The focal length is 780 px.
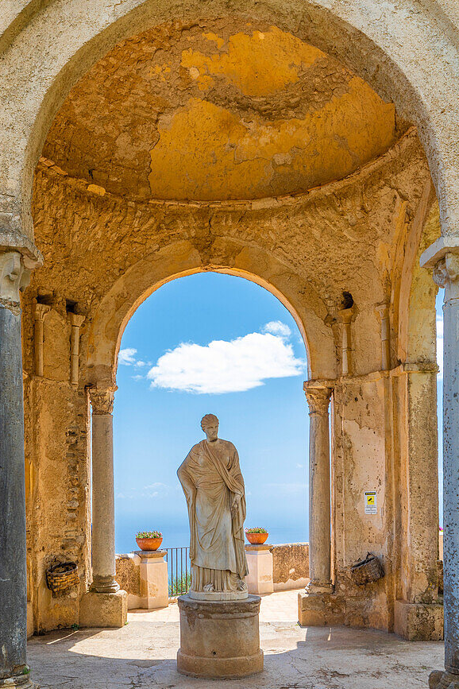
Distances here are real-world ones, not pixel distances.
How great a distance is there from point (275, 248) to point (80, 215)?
8.74 feet

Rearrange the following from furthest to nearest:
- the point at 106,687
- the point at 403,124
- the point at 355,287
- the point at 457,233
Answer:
the point at 355,287 → the point at 403,124 → the point at 106,687 → the point at 457,233

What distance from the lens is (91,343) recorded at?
34.5ft

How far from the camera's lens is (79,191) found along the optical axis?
969 centimetres

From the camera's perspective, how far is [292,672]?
764cm

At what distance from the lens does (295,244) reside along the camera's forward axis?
1056 centimetres

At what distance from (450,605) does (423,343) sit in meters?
4.75

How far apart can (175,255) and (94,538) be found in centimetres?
392

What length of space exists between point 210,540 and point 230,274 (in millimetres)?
4830

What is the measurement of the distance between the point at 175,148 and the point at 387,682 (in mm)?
6887

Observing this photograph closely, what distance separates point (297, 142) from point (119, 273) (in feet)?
9.63

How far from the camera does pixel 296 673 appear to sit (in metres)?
7.62

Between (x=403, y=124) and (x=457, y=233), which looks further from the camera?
(x=403, y=124)

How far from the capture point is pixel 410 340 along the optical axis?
939 centimetres

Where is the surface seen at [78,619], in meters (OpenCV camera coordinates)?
(-1.92, 3.49, 9.91)

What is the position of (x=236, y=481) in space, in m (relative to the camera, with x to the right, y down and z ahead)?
(0.07, 1.37, 7.82)

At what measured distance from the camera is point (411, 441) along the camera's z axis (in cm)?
928

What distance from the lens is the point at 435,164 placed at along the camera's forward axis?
17.6ft

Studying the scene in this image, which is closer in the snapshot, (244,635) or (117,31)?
(117,31)

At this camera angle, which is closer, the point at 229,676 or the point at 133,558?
the point at 229,676

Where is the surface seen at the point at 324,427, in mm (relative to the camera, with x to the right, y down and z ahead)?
(1281, 1116, 10614)

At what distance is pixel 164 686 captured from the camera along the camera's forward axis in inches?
281

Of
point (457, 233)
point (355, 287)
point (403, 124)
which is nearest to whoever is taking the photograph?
point (457, 233)
